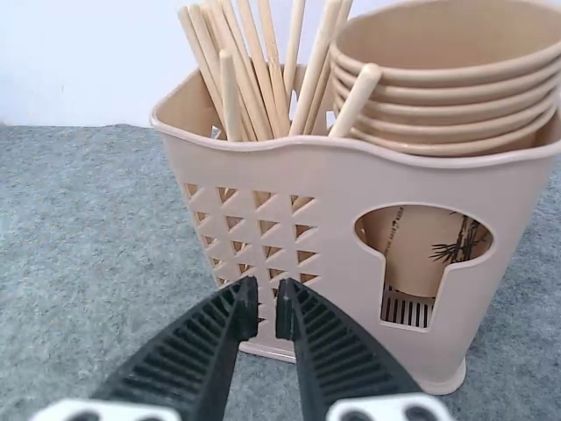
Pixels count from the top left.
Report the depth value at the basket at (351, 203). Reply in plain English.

Estimated at 149 millimeters.

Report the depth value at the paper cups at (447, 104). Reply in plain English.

Estimated at 114 millimeters.

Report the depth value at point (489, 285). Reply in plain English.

Estimated at 166 millimeters.

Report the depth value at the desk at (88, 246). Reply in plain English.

Estimated at 341 millimeters.

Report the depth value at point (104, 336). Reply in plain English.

Estimated at 270 millimeters.

